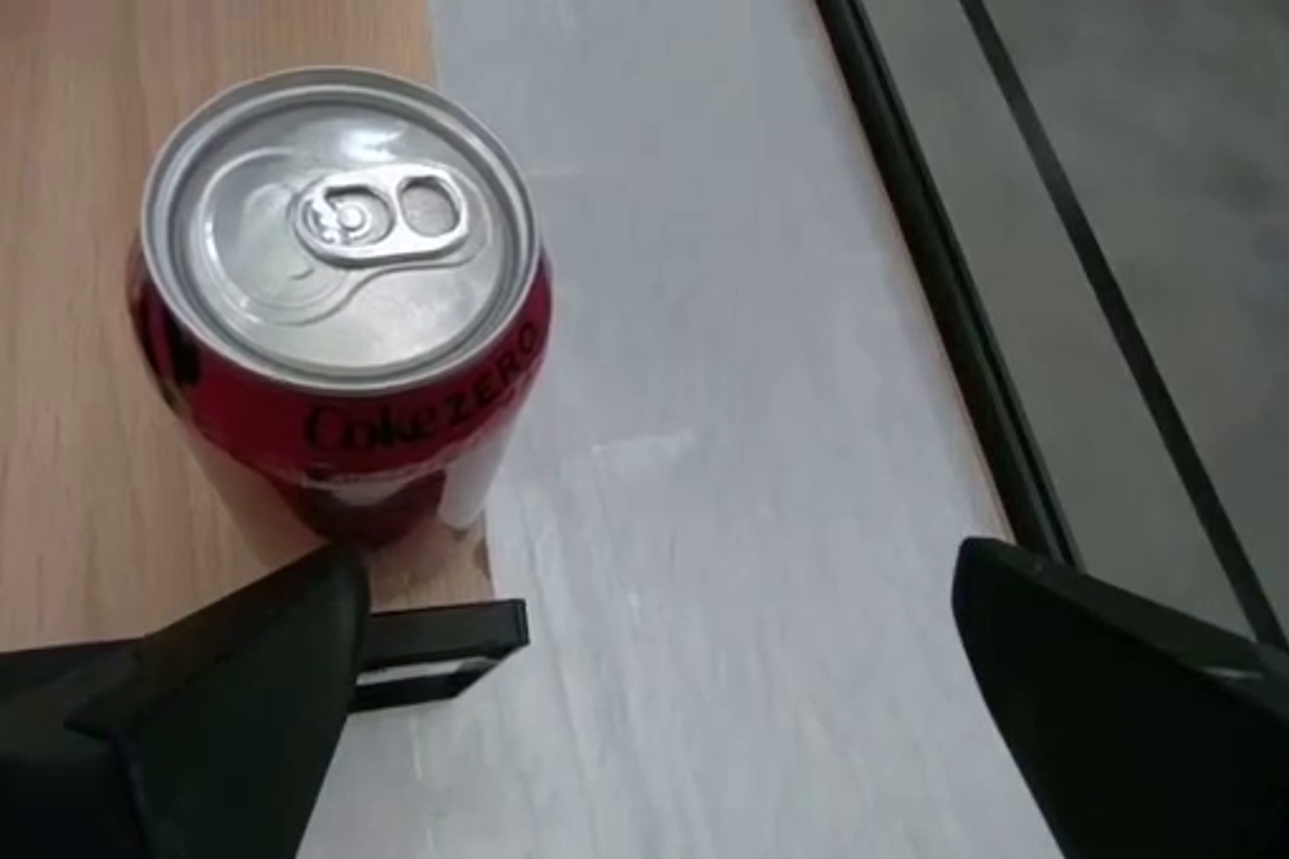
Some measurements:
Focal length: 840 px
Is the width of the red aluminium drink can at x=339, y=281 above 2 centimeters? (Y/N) Y
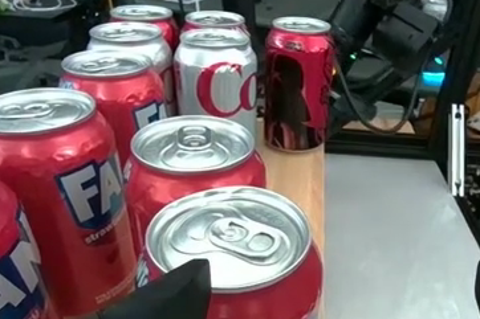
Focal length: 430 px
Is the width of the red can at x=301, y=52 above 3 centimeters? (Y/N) Y
